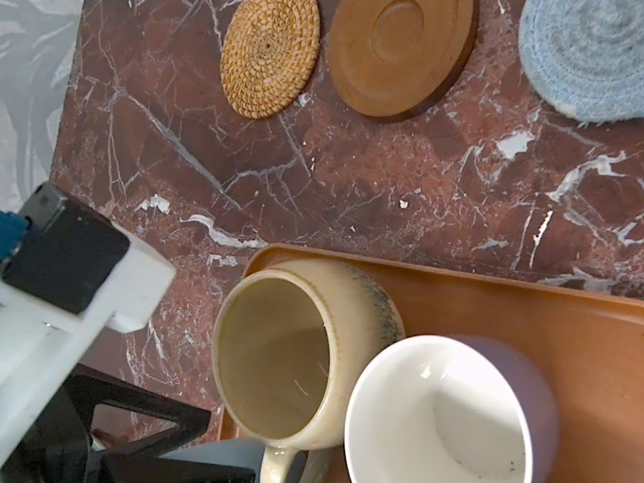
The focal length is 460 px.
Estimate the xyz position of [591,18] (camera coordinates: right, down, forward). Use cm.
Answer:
(14.7, -11.3, 24.7)

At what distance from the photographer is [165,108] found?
488 mm

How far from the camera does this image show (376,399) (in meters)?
0.216

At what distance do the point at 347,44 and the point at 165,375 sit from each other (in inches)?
12.22

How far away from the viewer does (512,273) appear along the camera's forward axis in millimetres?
259

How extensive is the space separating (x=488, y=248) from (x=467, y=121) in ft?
0.253

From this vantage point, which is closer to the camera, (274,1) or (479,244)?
(479,244)

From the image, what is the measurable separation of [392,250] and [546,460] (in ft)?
0.525

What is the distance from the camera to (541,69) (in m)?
0.260

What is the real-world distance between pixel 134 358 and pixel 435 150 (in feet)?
1.143

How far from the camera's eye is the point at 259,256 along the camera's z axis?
0.368 m

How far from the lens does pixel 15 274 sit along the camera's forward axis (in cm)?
16.1

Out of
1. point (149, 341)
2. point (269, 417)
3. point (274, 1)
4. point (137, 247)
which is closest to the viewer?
point (137, 247)

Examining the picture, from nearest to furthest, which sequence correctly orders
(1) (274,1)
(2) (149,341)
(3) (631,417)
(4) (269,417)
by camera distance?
(3) (631,417) < (4) (269,417) < (1) (274,1) < (2) (149,341)

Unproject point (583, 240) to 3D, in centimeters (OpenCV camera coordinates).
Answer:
(14.3, -0.1, 23.8)

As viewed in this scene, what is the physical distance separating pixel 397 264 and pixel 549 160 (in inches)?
4.17

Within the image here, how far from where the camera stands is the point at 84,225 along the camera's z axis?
167 millimetres

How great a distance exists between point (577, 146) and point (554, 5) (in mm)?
77

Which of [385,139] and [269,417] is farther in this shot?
[385,139]

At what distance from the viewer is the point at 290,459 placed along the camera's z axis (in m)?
0.245

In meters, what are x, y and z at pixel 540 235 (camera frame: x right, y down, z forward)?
(0.125, -0.003, 0.253)

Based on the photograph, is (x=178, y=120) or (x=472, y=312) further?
(x=178, y=120)

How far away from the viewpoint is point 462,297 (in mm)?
272
